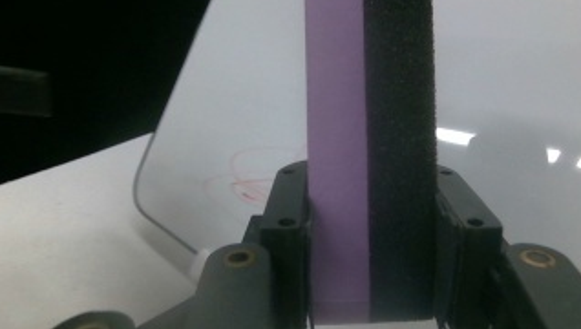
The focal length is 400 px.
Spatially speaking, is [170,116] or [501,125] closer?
[501,125]

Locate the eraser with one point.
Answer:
[366,134]

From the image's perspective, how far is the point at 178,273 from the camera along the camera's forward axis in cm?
30.4

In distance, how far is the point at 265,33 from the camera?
11.69 inches

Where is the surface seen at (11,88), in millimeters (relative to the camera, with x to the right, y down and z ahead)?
(-147, -40, 225)

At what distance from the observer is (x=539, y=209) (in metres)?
0.154

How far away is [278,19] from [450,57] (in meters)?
0.141

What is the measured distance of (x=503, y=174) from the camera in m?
0.166

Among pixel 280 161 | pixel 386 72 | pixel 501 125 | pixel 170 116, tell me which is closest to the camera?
pixel 386 72

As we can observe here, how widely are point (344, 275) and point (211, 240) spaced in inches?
8.11

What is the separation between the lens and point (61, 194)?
17.19 inches

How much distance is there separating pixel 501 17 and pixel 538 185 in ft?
0.282

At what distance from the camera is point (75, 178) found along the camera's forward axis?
18.42 inches

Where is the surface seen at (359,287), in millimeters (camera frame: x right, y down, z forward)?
(14, 25, 79)

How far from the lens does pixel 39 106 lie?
0.229 metres

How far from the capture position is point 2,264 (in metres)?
0.342

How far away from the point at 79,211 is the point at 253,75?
0.766ft

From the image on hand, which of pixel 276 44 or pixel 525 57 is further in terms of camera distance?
pixel 276 44
